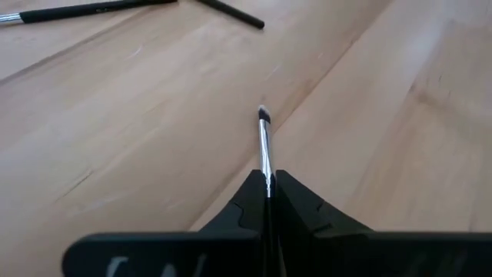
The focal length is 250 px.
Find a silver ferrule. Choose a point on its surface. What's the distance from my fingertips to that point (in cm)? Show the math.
Where the fingertips would meet: at (271, 184), depth ≈ 11.0 cm
Silver ferrule: at (265, 158), depth ≈ 10.3 cm
Ahead = object depth - fingertip depth = 10.3 - 11.0 = -0.7 cm
Right of the fingertips ≈ -0.3 cm
Down from the fingertips ≈ -1.2 cm
Distance = √(ahead² + right² + down²) = √((-0.7)² + (-0.3)² + (-1.2)²) = 1.4 cm
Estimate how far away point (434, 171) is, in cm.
10.4
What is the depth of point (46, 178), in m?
0.093
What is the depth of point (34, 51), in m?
0.128
